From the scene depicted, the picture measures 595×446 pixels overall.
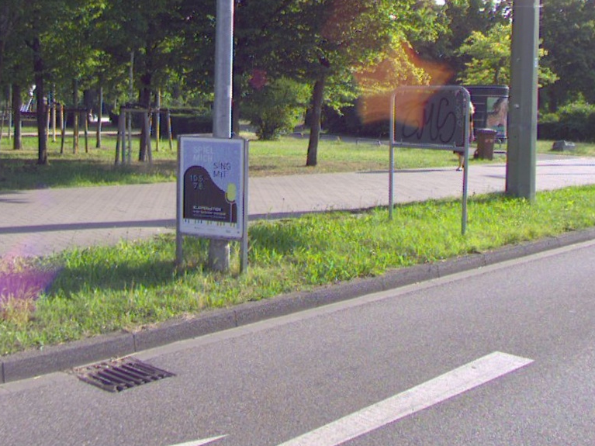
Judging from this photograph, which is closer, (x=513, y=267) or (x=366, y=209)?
(x=513, y=267)

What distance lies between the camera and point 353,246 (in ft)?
27.7

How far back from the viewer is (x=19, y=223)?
823 centimetres

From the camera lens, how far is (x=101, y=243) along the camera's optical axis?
6.95 metres

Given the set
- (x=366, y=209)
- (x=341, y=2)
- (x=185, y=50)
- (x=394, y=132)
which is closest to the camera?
(x=394, y=132)

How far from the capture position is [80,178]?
41.5 feet

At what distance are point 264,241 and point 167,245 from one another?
43.0 inches

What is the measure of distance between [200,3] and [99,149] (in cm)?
832

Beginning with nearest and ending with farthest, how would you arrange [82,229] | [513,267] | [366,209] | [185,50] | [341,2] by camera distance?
[82,229] < [513,267] < [366,209] < [341,2] < [185,50]

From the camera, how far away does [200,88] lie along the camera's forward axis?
52.2 ft

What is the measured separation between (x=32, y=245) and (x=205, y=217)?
1.71 m

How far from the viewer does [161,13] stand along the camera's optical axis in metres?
16.7

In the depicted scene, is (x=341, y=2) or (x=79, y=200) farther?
(x=341, y=2)

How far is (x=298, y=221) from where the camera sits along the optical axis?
967 centimetres

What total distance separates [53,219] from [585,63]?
62942mm

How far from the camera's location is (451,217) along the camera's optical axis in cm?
1063

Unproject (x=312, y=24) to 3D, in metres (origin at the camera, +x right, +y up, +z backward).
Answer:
(0.30, 3.94, -15.95)

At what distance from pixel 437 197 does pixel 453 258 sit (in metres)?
4.26

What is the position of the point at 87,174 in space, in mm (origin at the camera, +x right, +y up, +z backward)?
(-3670, 779, -13162)

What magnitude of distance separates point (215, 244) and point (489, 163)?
52.5 feet

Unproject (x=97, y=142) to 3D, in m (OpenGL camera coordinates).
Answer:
(-6.57, 2.50, -24.68)

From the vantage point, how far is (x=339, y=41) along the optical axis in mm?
16774

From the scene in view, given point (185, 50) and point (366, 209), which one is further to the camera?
point (185, 50)
